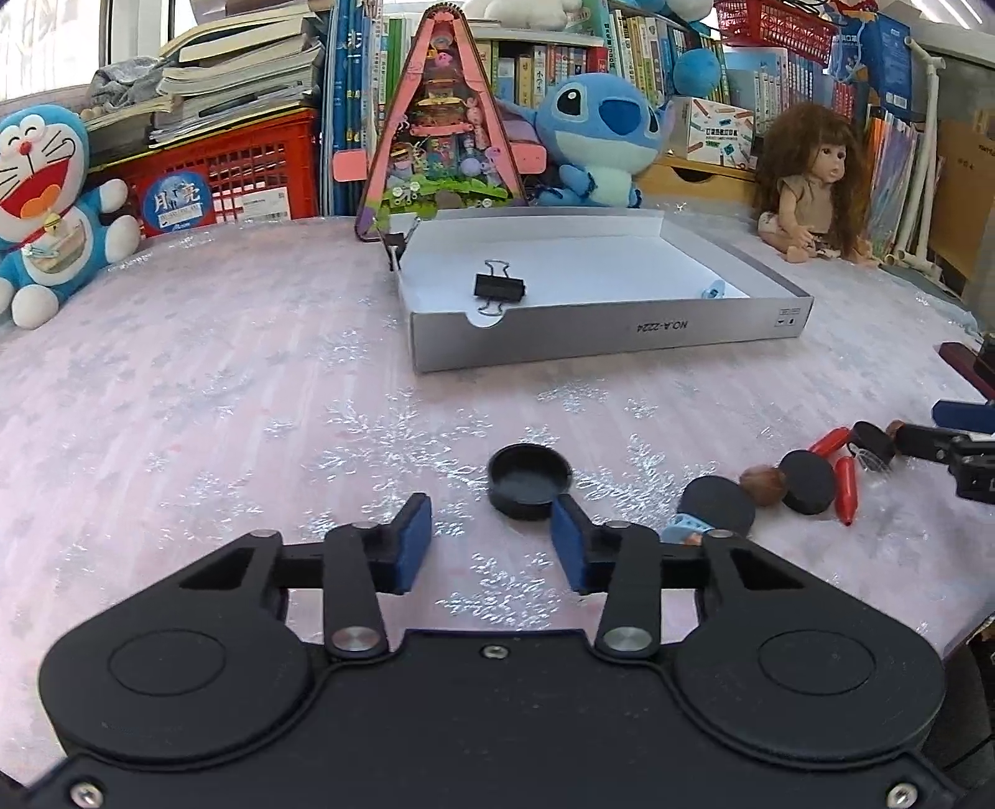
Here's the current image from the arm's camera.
- Find a black clip and give the pixel. Not visible? Then just say absent.
- x=500, y=287
- Where in the image can you see a grey box? Not visible? Then just say absent.
- x=622, y=330
- Give the pixel coordinates of a black cap. Not visible? Then just say absent.
- x=528, y=480
